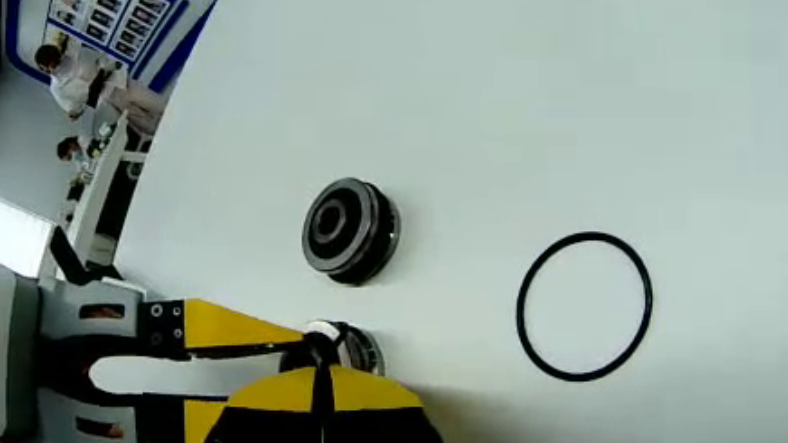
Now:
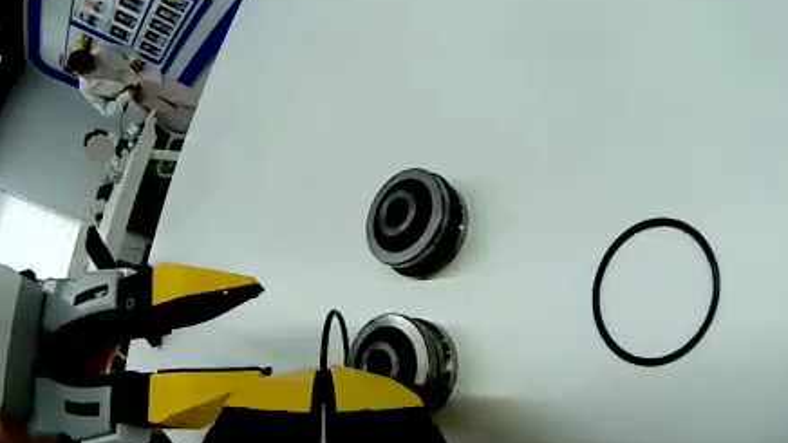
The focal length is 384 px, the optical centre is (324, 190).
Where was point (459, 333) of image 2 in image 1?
[386, 341]
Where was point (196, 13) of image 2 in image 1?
[172, 15]
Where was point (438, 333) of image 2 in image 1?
[365, 341]
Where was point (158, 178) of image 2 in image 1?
[127, 179]
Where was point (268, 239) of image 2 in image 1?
[219, 243]
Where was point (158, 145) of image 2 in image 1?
[129, 147]
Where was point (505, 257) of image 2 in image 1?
[432, 267]
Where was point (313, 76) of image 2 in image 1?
[270, 84]
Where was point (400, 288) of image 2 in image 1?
[331, 294]
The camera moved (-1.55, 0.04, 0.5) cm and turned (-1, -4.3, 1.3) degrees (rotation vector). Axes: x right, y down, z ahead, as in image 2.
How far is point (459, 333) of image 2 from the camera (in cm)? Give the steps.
Same point in image 1: (386, 341)
Lens distortion: too large to triangulate
Depth ≈ 13.0 cm
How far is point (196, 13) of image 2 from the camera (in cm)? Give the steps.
Same point in image 1: (172, 15)
Lens distortion: too large to triangulate
Depth ≈ 267.9 cm
